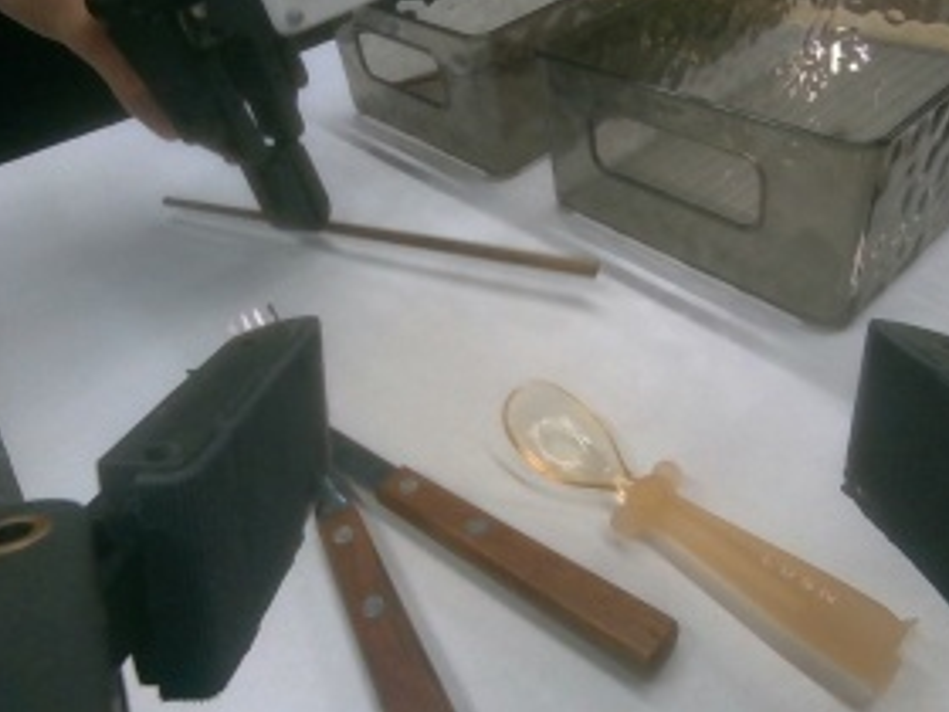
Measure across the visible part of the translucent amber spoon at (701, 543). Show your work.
Actual span ≈ 13.5 cm
Opposite edges: (506, 414), (892, 671)
Span in the image = √((892 − 506)² + (671 − 414)²) = 464 px
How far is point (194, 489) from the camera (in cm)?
6.2
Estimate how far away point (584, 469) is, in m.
0.236
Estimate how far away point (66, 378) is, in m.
0.305
